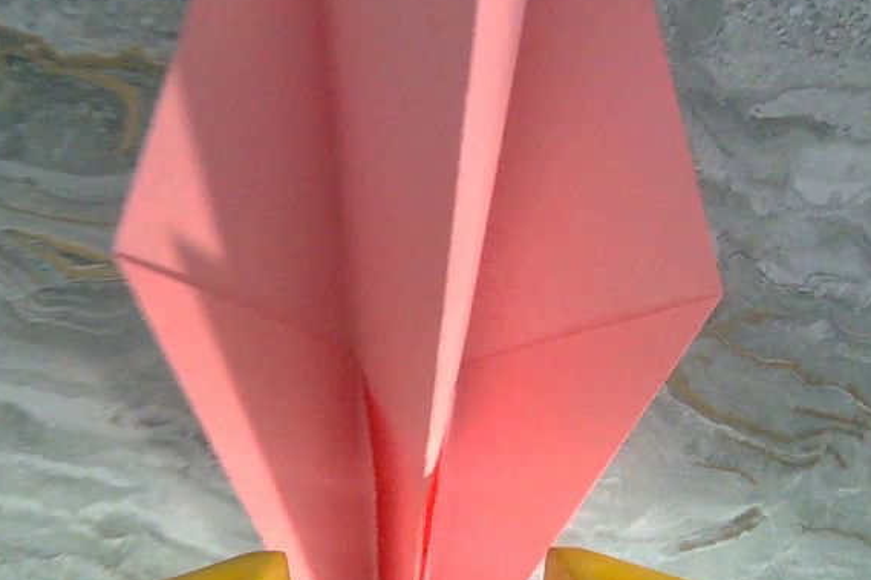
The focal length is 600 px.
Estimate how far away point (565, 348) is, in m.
0.122
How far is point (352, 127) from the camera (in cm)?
10.1
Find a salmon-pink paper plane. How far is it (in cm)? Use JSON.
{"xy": [417, 256], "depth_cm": 9.8}
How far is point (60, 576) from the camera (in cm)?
13.7
